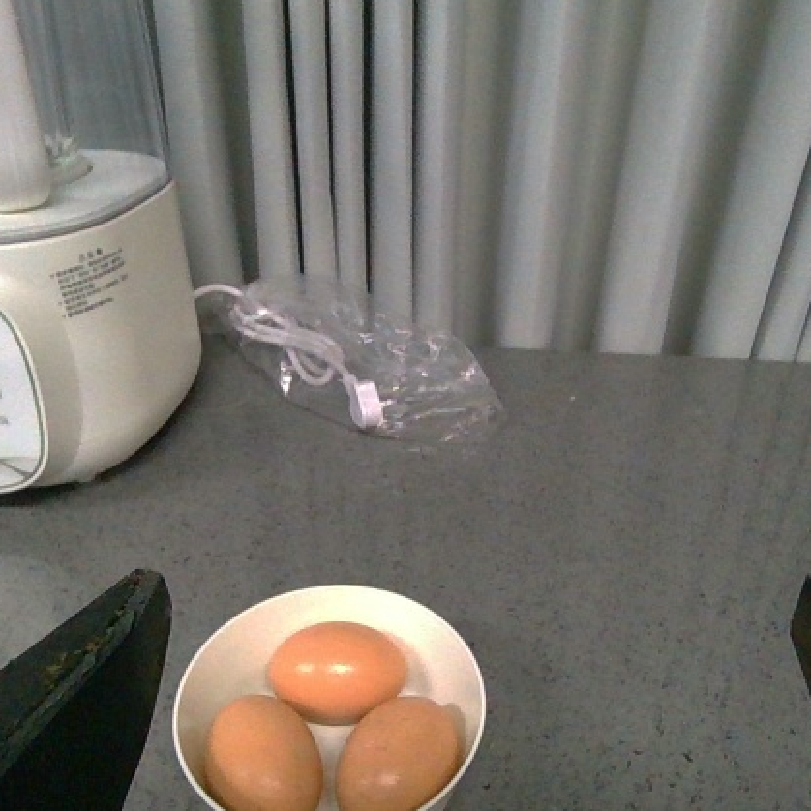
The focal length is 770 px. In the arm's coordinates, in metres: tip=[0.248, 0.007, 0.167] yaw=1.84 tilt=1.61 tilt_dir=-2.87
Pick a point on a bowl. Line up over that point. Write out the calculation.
Bowl: pixel (202, 672)
Going straight down, the gripper lands: below the picture
Offset right in the picture ≈ -0.094 m
Offset up in the picture ≈ 0.146 m
Picture right, in the arm's axes = (cos(yaw), sin(yaw)) = (cos(1.84), sin(1.84)) = (-0.266, 0.964)
Picture up, in the arm's axes = (-sin(yaw), cos(yaw)) = (-0.964, -0.266)
Move = offset right * picture right + offset up * picture up = -0.094 * (-0.266, 0.964) + 0.146 * (-0.964, -0.266) = (-0.116, -0.129) m
Target = tip + move = (0.248, 0.007) + (-0.116, -0.129) = (0.132, -0.122) m
Length of the move = sqrt((-0.116)^2 + (-0.129)^2) = 0.173 m
Lined up to begin with (within 0.02 m)? 0.173 >= 0.02, so no
